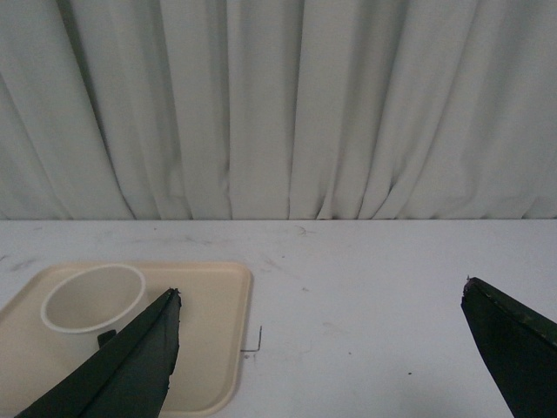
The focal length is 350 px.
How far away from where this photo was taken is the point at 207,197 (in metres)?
0.581

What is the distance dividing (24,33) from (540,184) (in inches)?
30.82

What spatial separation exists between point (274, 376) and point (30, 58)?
0.503 m

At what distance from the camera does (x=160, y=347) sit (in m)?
0.089

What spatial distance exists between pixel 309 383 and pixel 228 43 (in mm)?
410

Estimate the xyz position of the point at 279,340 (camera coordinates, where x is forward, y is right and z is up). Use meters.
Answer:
(0.400, 0.001, -0.148)

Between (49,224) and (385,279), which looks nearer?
(385,279)

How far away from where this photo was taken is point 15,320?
43.1 cm

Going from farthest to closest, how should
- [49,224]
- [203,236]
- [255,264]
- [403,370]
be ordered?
1. [49,224]
2. [203,236]
3. [255,264]
4. [403,370]

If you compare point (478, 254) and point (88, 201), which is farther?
point (88, 201)

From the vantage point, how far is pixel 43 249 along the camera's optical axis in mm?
560

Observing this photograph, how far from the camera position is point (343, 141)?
20.53 inches

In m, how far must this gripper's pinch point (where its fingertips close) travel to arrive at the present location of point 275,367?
0.306

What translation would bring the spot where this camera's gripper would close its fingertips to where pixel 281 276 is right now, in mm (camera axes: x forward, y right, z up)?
(398, -4, -68)

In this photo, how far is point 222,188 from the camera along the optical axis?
0.570 m

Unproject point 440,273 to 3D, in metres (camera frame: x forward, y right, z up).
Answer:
(0.500, 0.235, -0.087)

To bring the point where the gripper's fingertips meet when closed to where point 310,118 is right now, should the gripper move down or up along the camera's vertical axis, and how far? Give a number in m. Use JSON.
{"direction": "up", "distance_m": 0.157}

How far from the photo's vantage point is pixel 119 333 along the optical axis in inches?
3.29

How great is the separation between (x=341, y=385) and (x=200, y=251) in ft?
0.976

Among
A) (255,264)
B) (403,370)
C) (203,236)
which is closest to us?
(403,370)

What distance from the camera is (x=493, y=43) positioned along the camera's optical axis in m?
0.446

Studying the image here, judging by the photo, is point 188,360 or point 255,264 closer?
point 188,360

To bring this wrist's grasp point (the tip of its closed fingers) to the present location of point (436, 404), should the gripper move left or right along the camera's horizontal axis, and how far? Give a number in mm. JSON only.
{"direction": "right", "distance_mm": 145}

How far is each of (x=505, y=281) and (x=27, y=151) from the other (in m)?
0.739

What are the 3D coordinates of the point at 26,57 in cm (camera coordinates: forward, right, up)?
(45.2, -33.2, 20.5)

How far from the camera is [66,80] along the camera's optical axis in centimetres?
47.1

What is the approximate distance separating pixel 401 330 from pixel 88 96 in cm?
52.9
